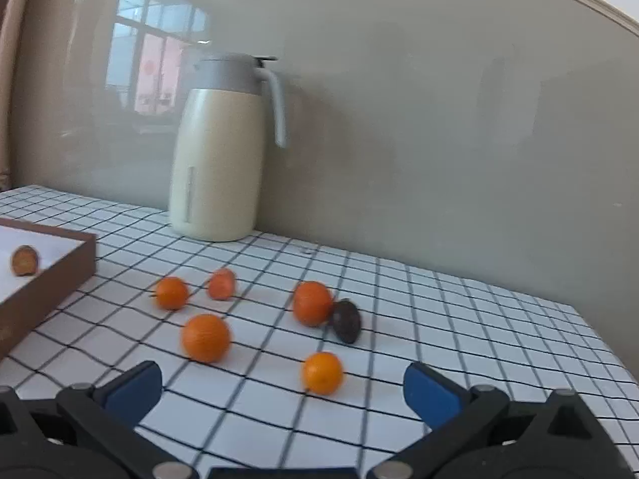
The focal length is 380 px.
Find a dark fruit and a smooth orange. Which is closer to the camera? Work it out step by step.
Dark fruit: pixel (344, 319), depth ≈ 34.5 cm
Smooth orange: pixel (205, 335), depth ≈ 28.1 cm
Comparison: 28.1 < 34.5
Closer: smooth orange
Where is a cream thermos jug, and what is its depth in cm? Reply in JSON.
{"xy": [216, 178], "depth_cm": 50.6}
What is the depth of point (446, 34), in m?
0.46
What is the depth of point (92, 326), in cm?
30.8
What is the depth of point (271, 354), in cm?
31.9
